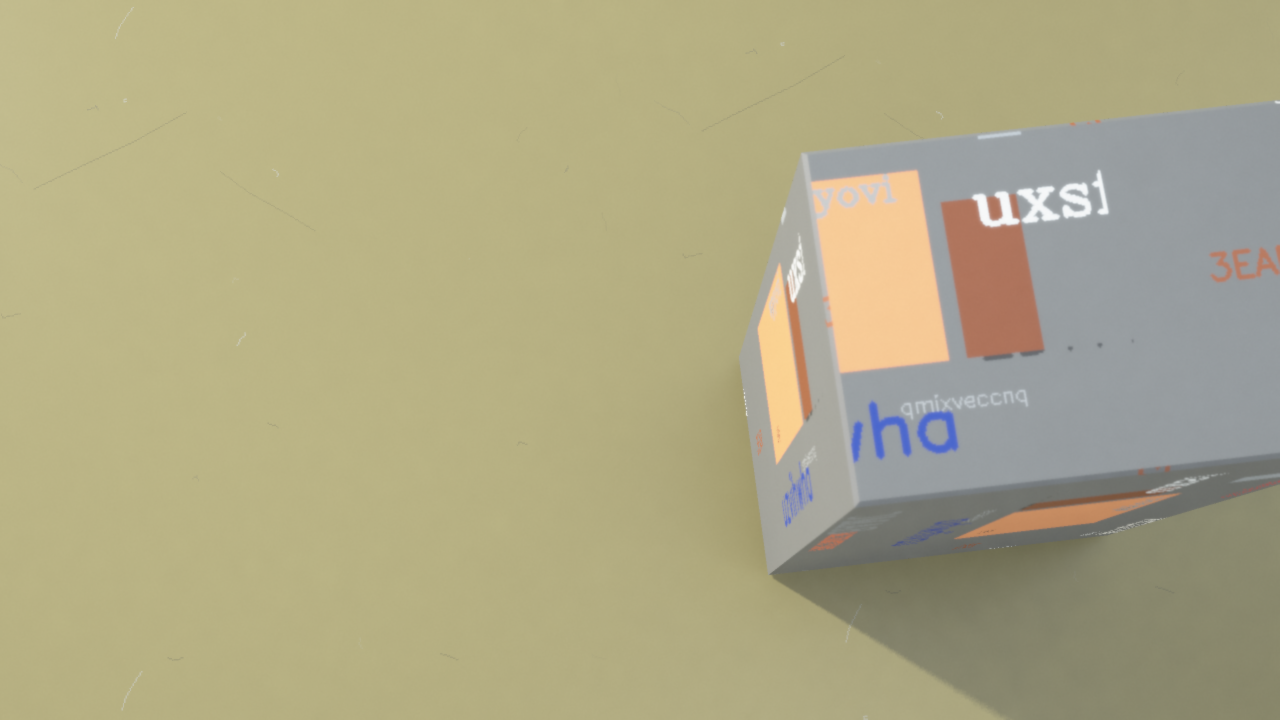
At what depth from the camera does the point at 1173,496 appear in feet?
0.885

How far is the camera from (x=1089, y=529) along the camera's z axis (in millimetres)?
338

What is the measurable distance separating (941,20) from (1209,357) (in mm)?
206

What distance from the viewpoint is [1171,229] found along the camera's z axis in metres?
0.228

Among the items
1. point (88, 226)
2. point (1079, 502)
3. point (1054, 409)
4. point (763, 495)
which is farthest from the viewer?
point (88, 226)

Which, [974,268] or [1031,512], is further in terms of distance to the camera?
[1031,512]

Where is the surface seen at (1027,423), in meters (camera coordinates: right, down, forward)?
(0.061, 0.010, 0.221)

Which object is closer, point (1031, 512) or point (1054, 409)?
point (1054, 409)

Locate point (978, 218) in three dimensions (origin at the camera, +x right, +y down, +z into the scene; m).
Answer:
(0.055, -0.023, 0.228)

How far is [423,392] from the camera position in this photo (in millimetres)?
381

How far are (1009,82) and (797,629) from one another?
0.167 meters

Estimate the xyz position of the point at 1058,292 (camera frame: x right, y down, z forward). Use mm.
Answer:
(68, -11, 225)

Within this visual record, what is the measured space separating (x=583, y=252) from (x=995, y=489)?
192 millimetres

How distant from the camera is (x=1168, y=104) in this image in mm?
399

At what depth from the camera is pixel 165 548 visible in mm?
371

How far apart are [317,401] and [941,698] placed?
0.184m

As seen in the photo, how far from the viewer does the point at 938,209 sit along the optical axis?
22.8 centimetres

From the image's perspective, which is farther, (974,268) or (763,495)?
(763,495)

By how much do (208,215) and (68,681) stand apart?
13.1 cm

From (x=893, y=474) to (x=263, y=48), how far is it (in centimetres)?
26.0

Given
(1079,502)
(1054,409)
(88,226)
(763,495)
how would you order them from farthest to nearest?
(88,226), (763,495), (1079,502), (1054,409)

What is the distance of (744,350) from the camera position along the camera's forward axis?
1.194 feet

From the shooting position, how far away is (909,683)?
1.192ft
